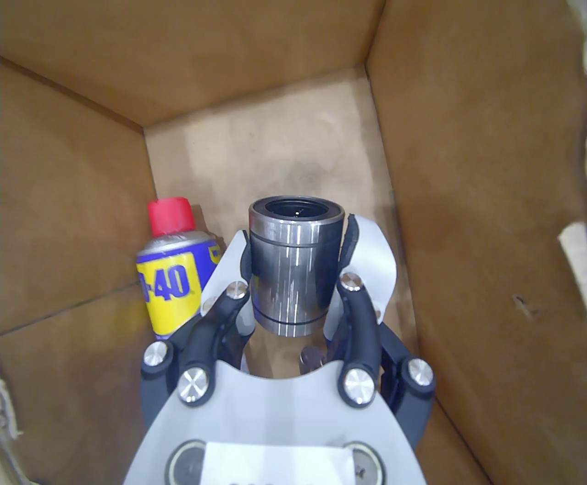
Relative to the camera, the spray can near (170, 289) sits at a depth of 15 centimeters.
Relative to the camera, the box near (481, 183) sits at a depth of 8 centimeters.
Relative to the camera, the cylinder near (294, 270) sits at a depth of 10 centimeters.
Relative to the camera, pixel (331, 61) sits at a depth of 16 centimeters.
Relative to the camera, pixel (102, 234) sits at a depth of 15 centimeters.
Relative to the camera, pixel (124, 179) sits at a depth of 18 centimeters.
